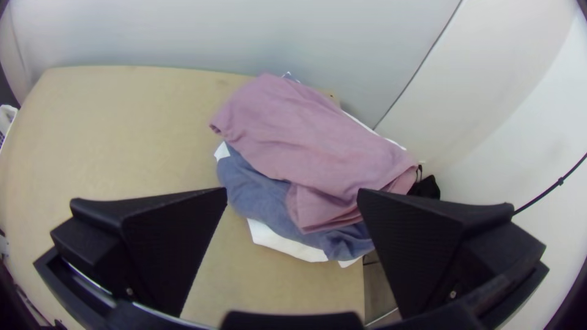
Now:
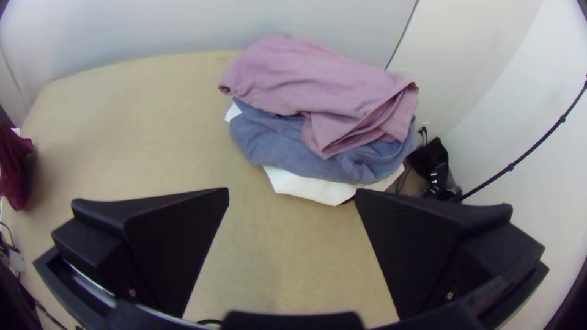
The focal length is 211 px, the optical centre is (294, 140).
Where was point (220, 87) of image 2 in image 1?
[211, 126]
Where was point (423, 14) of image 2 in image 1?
[437, 57]
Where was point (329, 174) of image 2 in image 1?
[307, 240]
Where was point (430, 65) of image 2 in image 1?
[435, 107]
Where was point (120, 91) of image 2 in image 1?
[115, 99]
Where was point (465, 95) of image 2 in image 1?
[465, 138]
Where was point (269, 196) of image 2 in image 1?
[248, 244]
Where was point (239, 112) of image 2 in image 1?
[229, 154]
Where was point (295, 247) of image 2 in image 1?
[267, 293]
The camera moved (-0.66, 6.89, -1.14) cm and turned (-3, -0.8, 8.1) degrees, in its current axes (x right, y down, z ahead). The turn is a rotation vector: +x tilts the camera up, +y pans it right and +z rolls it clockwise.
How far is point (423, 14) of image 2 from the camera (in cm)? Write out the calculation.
Match in image 1: (437, 57)
Lens distortion: too large to triangulate
Depth by eye ≈ 53.7 cm
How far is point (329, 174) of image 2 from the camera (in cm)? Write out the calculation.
Match in image 1: (307, 240)
Lens distortion: too large to triangulate
Depth by eye ≈ 26.7 cm
